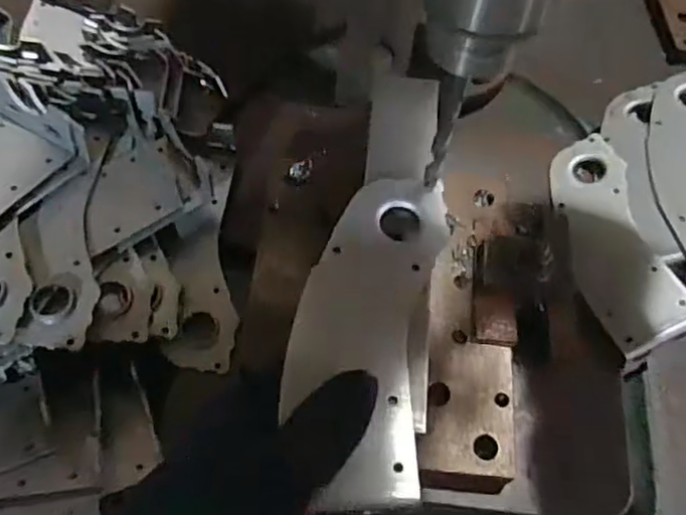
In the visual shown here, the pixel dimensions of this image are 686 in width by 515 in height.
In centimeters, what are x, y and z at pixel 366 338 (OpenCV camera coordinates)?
(1.2, 3.9, 30.9)

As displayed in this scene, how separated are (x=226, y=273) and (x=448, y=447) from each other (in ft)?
0.623

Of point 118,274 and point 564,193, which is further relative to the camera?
point 564,193

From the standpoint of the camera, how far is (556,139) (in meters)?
0.558

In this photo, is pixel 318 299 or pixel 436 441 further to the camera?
pixel 436 441

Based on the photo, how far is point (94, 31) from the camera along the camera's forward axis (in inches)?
20.44

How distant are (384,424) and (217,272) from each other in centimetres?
20.3

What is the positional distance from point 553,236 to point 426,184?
0.143m

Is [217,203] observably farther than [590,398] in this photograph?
Yes

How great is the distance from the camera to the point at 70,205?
42.4 cm

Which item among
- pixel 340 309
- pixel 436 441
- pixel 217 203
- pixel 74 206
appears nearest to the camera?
pixel 340 309

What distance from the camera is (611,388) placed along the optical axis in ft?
1.378

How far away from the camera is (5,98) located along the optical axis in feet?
1.393

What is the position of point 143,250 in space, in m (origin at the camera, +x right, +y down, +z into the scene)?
(-0.136, -0.004, 0.434)

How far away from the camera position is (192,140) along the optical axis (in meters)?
0.472

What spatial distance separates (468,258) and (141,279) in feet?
0.723

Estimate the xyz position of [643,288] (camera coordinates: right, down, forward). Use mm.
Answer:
(210, 21, 441)

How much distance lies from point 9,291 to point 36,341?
0.035 meters

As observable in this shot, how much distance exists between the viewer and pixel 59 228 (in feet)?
1.358

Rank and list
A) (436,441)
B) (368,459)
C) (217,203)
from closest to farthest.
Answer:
(368,459) < (436,441) < (217,203)

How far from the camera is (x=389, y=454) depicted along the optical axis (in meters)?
0.282

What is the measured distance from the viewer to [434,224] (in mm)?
340

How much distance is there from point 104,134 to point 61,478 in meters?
0.232
